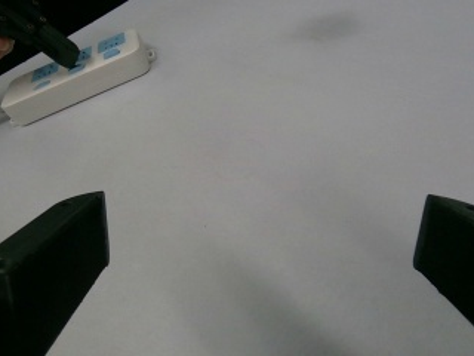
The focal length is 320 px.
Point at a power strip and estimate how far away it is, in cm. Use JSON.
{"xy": [80, 74], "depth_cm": 33.8}
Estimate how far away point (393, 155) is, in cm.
18.8
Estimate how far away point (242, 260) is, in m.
0.177
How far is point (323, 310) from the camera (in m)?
0.148
